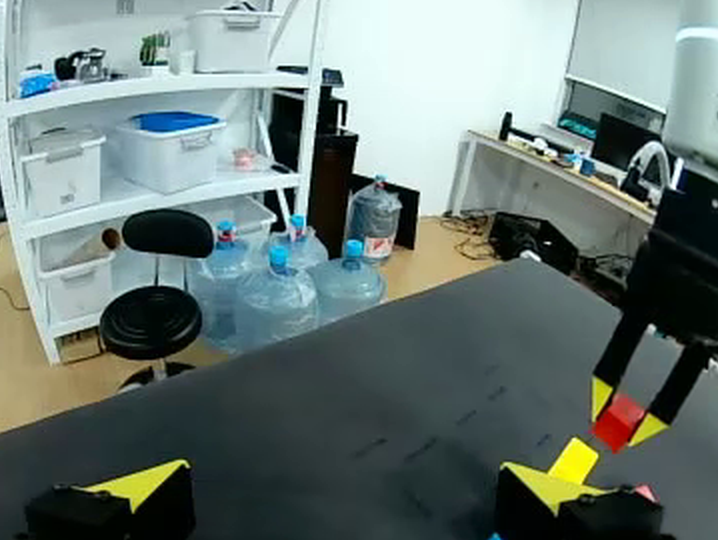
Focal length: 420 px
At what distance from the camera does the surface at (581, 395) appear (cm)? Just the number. 50.4
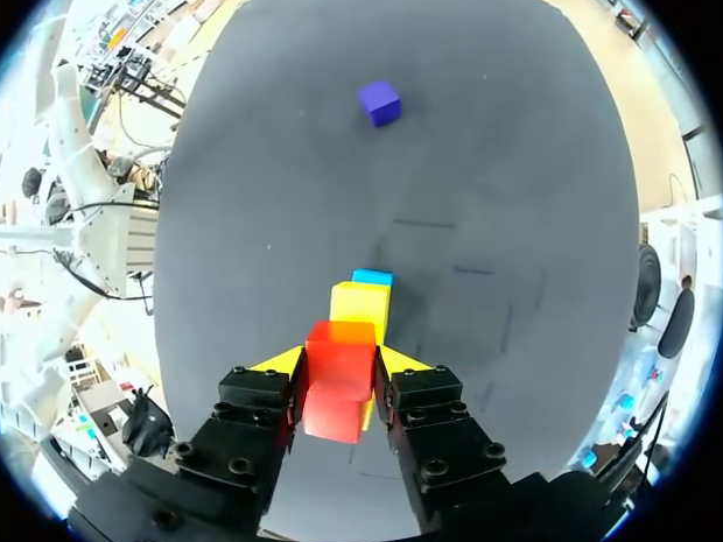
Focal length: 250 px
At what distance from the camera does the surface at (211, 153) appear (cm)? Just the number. 24.7
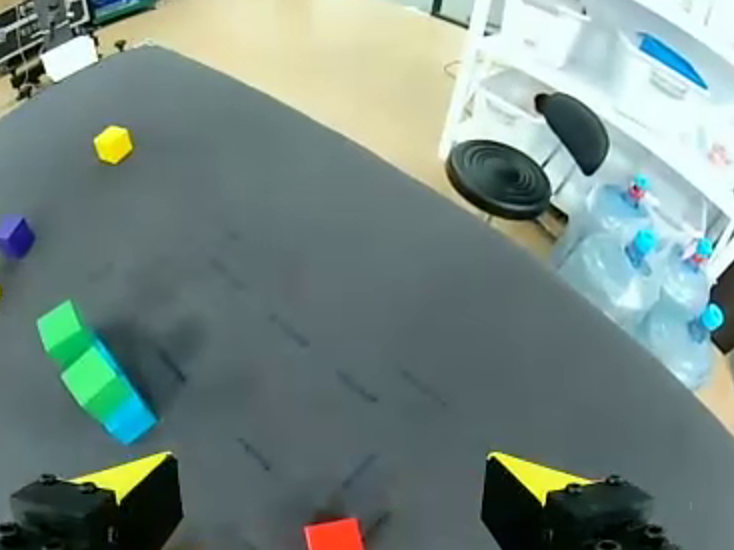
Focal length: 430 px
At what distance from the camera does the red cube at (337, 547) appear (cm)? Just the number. 19.6
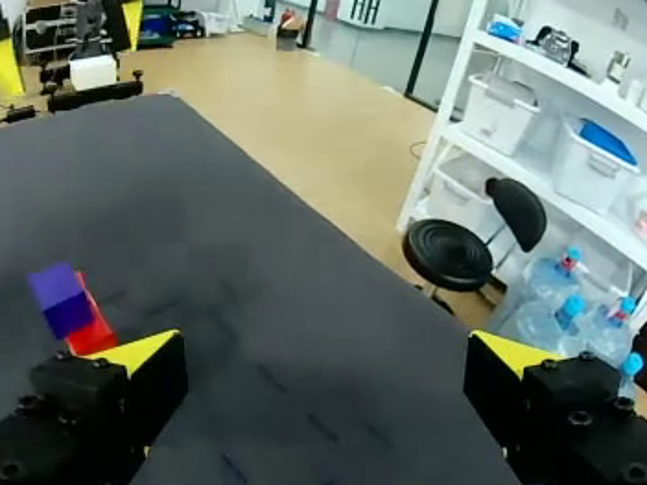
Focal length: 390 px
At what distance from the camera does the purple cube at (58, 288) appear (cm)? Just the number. 19.1
